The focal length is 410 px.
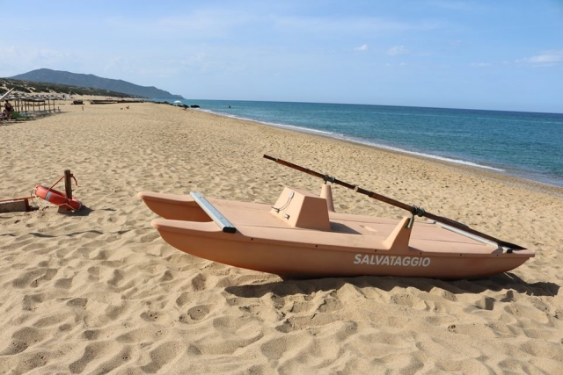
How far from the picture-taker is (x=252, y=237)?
11.9 feet

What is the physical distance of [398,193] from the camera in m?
9.58

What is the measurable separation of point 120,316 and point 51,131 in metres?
14.0

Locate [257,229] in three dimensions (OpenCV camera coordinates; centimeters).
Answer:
(-23, 40, 386)

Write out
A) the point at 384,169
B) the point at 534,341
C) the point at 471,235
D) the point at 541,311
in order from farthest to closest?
the point at 384,169
the point at 471,235
the point at 541,311
the point at 534,341

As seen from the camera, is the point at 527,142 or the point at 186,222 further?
the point at 527,142

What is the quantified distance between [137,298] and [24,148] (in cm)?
894

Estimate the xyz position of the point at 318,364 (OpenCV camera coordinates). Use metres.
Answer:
(0.25, 1.20, 2.77)

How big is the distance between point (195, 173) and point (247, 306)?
5.80m

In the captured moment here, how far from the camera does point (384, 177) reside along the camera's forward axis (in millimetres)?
11602

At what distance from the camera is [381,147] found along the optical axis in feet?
76.6

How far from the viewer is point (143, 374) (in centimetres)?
253

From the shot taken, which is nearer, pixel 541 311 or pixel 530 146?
pixel 541 311

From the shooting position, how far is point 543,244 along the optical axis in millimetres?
6629

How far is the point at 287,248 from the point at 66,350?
1.88 meters

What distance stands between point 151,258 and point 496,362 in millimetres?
3273

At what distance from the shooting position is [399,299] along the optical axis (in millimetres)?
3799

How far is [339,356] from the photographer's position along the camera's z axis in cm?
287

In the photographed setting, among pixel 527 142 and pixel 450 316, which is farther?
pixel 527 142

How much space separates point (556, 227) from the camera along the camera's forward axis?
8.02 metres

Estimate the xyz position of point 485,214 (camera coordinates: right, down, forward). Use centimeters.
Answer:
(418, 56, 845)

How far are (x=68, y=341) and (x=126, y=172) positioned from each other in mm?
5927

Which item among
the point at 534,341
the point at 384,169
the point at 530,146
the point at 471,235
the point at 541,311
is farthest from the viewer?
the point at 530,146
